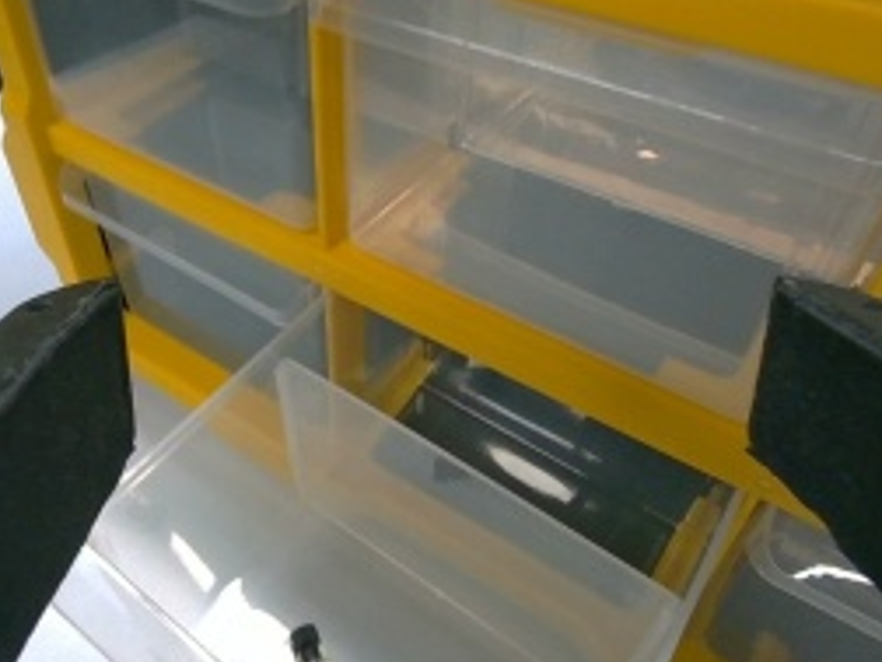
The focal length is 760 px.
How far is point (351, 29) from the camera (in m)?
0.159
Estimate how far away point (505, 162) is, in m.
0.170
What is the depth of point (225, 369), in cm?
30.4
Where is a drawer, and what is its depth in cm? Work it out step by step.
Location: (603, 173)
Edges: (347, 136), (862, 268)
Apparent span = √((862 − 347)² + (268 − 136)²) = 532 px
Real span ≈ 11.4 cm
Depth = focal length × real span ÷ apparent span = 760 × 11.4 ÷ 532 = 16.3 cm
